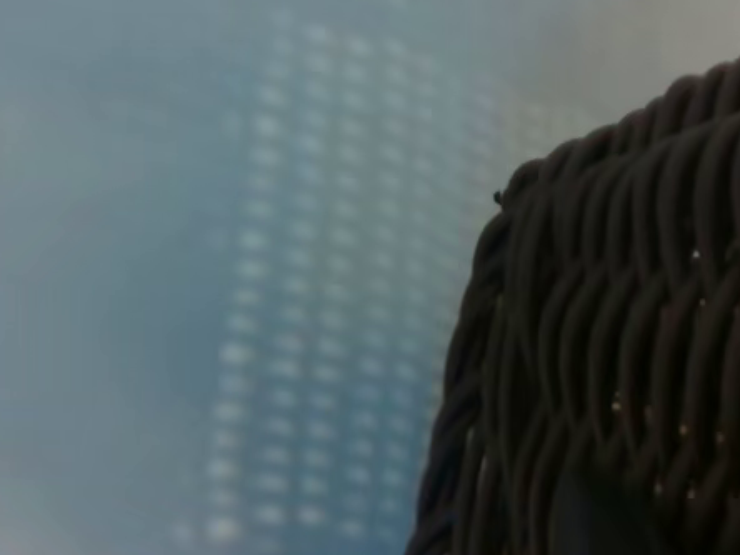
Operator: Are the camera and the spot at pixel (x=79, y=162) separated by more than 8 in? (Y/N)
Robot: N
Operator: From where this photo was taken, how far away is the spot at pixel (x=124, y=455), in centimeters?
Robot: 17.1 cm
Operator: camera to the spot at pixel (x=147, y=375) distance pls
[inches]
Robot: 6.8 in
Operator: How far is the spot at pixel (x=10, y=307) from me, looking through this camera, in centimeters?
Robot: 15.4 cm
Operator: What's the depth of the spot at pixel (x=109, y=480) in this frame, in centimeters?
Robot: 16.9 cm
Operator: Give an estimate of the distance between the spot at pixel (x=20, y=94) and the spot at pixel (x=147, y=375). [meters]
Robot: 0.060 m
